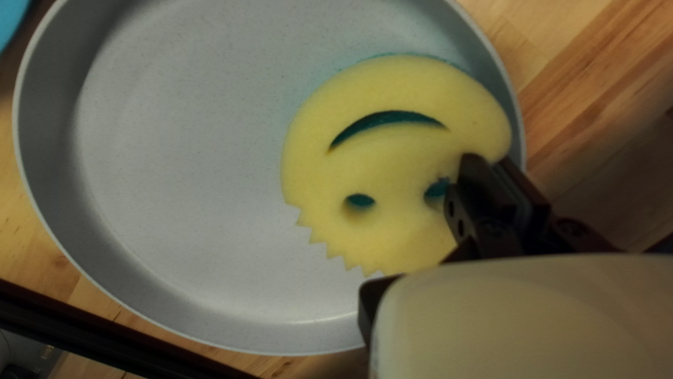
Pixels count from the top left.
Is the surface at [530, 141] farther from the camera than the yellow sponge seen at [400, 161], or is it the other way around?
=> The more distant is the surface at [530, 141].
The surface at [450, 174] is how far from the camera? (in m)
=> That's 0.15 metres.
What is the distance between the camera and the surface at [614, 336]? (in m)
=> The camera is 0.06 metres from the surface at [614, 336].
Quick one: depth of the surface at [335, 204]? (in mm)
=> I'd say 159 millimetres.
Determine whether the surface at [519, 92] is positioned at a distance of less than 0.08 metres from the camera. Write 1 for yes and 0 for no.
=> 0
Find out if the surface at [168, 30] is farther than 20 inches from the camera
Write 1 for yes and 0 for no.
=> 0
